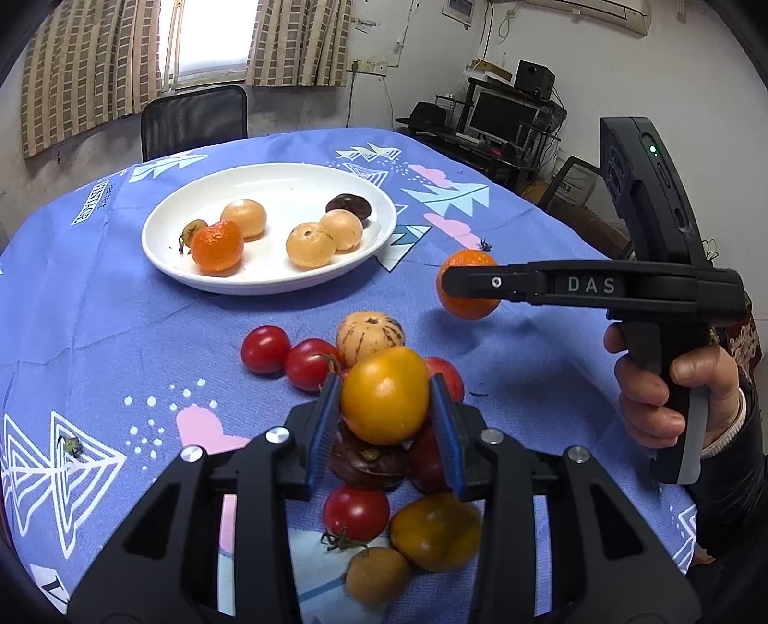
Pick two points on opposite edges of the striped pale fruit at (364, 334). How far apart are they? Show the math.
Real size ≈ 3.9 cm
Edges: (336, 346), (397, 321)
Size in the image = sqrt((397 - 336)^2 + (346 - 321)^2) = 66 px
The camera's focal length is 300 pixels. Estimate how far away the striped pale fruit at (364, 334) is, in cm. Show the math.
Distance = focal length * real size / size in the image = 300 * 3.9 / 66 = 17.7 cm
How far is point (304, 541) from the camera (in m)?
0.102
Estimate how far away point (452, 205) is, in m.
0.406
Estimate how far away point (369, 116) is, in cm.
139.1
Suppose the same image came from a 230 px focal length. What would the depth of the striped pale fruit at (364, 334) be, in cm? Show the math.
Distance = focal length * real size / size in the image = 230 * 3.9 / 66 = 13.6 cm
